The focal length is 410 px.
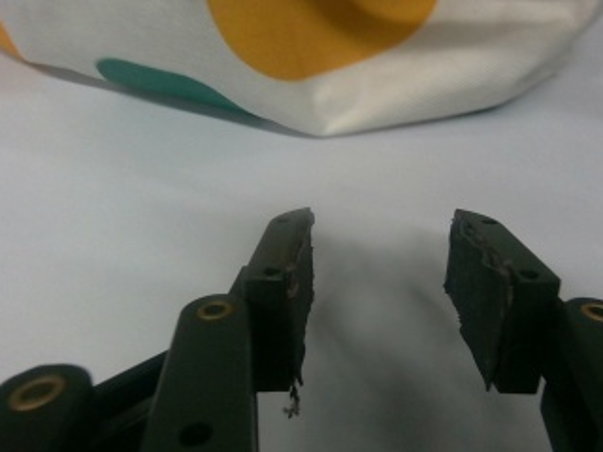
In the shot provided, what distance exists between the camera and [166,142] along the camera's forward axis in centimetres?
15.3

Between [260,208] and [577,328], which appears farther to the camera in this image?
[260,208]

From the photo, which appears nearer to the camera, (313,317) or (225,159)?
(313,317)

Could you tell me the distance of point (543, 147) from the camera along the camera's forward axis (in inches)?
5.47

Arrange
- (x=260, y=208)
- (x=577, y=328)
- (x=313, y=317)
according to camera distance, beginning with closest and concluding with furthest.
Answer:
(x=577, y=328)
(x=313, y=317)
(x=260, y=208)

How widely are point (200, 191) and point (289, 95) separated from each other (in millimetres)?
43

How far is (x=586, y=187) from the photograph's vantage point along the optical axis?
0.128 metres

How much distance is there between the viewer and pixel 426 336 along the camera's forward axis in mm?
106

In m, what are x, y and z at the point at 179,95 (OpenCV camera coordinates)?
(-0.044, -0.048, 0.153)

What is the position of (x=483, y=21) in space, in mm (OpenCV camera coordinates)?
(63, -71, 135)

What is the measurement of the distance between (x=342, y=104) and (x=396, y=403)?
0.321 ft

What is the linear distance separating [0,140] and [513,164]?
0.183 meters

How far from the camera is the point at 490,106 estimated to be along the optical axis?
14.4 centimetres

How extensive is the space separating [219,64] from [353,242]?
0.067 metres

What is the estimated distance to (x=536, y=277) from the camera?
0.221 ft

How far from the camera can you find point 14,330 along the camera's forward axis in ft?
0.387

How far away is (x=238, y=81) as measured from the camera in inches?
5.11

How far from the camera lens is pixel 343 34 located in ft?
0.465

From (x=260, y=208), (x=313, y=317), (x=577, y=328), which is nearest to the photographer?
(x=577, y=328)

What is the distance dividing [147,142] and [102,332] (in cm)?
7.0

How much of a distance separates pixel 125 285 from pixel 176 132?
6.1cm

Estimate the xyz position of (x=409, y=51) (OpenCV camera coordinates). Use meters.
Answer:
(0.039, -0.063, 0.144)
